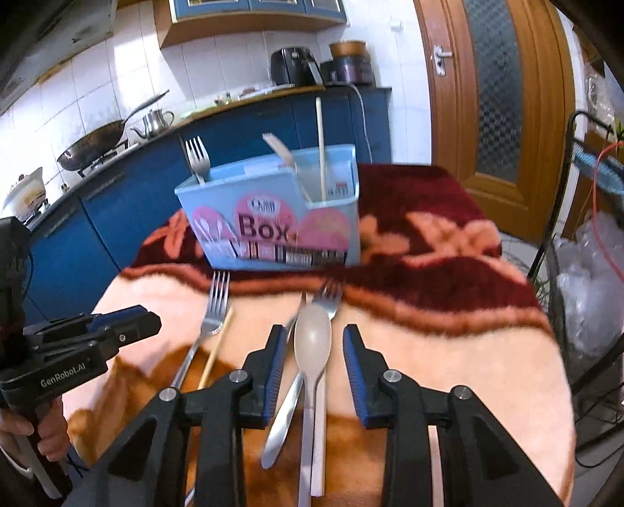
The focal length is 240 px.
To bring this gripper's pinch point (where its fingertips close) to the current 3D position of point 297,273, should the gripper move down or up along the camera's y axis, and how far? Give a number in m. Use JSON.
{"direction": "up", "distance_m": 0.033}

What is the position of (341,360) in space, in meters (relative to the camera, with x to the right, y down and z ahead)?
(0.021, 0.065, 0.164)

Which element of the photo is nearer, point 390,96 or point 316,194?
point 316,194

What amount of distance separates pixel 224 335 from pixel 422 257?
7.99 inches

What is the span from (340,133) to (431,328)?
1.14 m

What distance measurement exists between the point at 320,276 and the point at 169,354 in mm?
170

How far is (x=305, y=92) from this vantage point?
787 millimetres

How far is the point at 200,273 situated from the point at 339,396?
0.715ft

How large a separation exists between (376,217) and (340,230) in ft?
0.34

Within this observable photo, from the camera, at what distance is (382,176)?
404 millimetres

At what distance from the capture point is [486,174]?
38.85 inches

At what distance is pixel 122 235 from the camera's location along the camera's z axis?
0.58 meters

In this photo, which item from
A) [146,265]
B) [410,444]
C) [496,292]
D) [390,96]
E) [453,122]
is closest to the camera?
[410,444]

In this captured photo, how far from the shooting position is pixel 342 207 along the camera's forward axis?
0.20 meters

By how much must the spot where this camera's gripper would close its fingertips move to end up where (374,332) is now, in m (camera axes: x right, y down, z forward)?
(0.047, 0.011, 0.048)

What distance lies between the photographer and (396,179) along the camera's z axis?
15.19 inches

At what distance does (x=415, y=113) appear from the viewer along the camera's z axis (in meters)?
1.12

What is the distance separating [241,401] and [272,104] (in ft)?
3.19

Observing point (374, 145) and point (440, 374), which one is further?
point (374, 145)

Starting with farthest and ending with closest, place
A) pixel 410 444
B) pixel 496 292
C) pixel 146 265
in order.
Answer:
pixel 146 265 > pixel 496 292 > pixel 410 444

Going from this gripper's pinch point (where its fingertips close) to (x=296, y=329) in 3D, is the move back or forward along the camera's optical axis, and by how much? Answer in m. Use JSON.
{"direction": "forward", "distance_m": 0.048}

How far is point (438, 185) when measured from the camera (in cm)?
35.2

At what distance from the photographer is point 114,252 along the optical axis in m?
0.58

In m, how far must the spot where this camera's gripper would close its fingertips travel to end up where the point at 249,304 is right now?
0.11

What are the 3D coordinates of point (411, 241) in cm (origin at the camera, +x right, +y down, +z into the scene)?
(11.6, -3.5, 26.4)

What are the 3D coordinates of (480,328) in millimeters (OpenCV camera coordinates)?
(136, 47, 155)

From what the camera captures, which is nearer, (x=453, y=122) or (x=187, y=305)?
(x=187, y=305)
